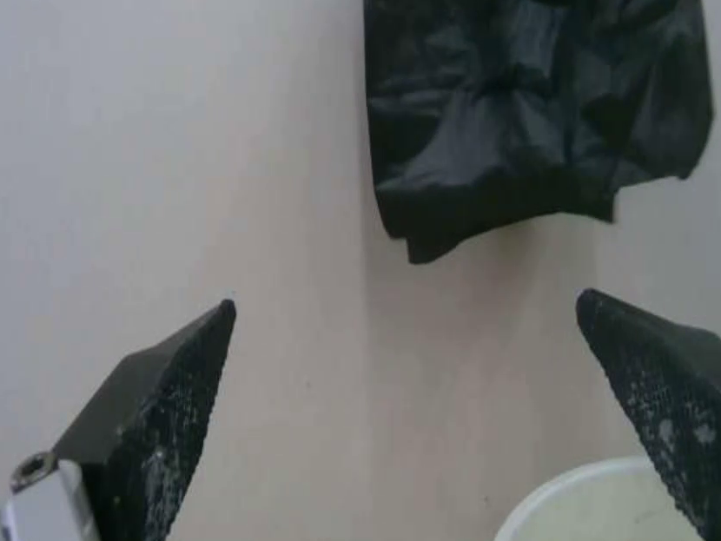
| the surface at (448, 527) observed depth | 53.6 centimeters. |
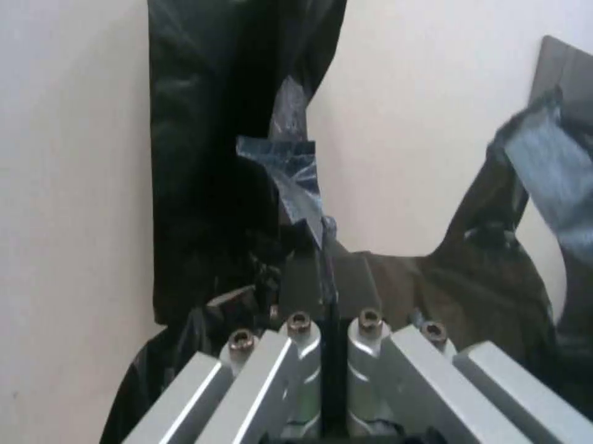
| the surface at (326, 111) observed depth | 40.4 centimeters. |
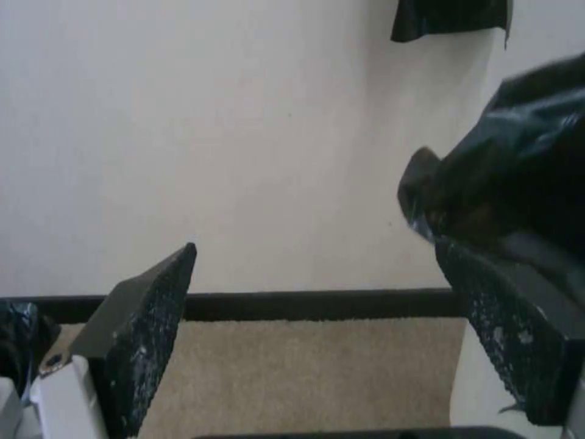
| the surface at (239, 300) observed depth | 63.9 centimeters. |
